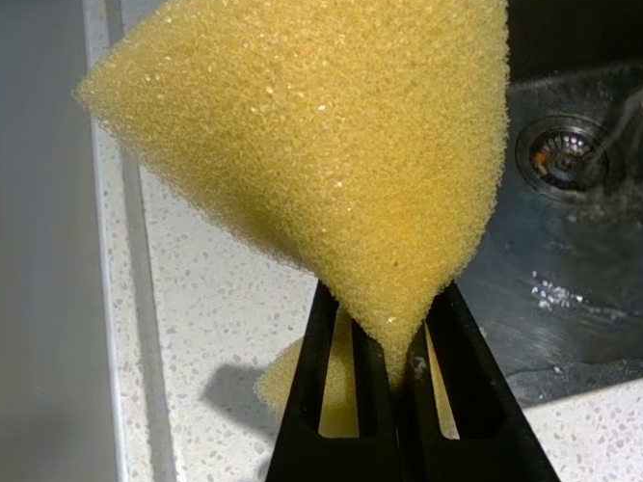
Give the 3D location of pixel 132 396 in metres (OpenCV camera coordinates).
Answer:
(-0.090, 0.075, 0.298)

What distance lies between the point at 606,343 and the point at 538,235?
0.101 m

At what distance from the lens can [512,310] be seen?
485 mm

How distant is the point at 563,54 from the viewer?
56.2 cm

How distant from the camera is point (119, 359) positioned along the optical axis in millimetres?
308

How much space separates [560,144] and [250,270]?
1.063ft

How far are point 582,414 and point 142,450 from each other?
8.86 inches

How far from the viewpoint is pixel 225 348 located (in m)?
0.353

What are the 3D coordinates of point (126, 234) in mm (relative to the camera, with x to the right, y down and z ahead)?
(-106, -3, 345)

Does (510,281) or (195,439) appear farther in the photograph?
(510,281)

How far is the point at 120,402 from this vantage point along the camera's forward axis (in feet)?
0.980

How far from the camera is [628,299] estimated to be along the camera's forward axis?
0.483m

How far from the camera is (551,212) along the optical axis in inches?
20.48

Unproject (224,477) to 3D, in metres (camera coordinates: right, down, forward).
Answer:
(-0.050, 0.122, 0.317)

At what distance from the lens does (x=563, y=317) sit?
1.571 ft

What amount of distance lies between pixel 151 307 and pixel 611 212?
0.381 m

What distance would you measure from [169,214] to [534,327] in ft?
0.934

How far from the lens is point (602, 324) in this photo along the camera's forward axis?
1.558 feet
